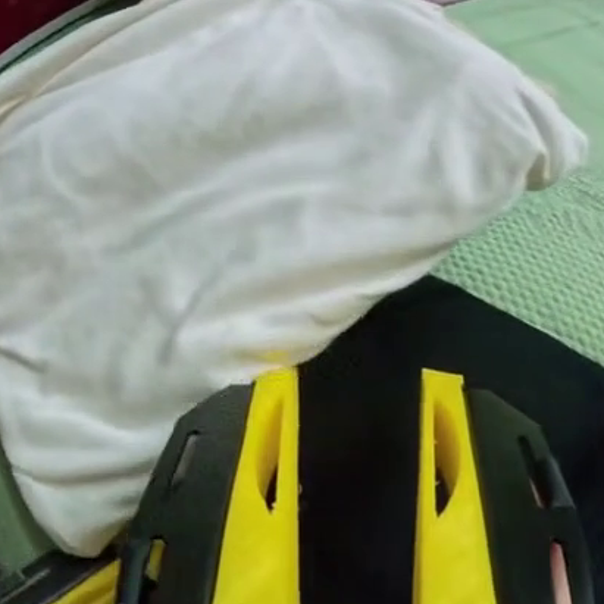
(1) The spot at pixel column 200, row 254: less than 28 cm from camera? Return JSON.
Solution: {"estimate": true}
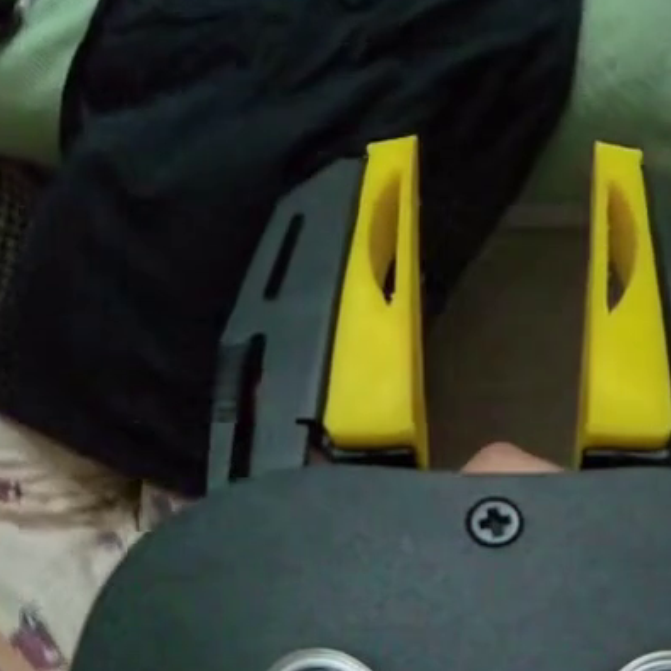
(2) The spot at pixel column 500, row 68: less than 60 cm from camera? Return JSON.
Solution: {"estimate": true}
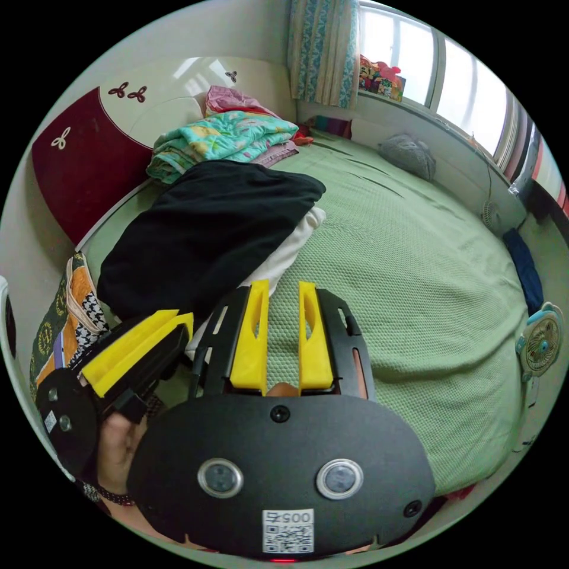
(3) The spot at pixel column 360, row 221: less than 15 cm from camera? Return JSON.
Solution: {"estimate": false}
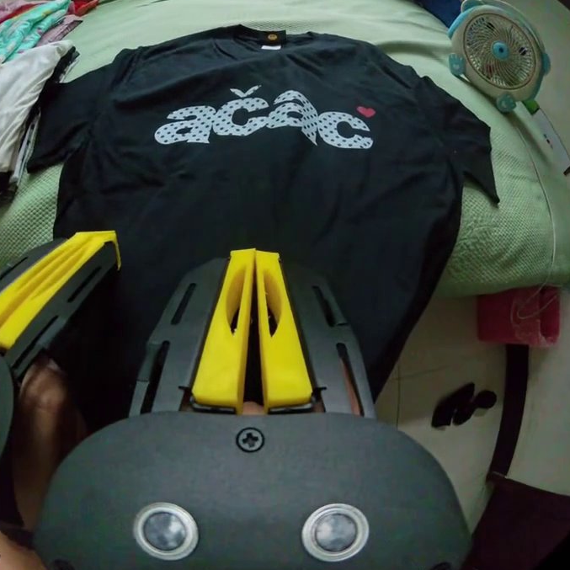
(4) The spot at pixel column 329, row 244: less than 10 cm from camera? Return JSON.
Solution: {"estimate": false}
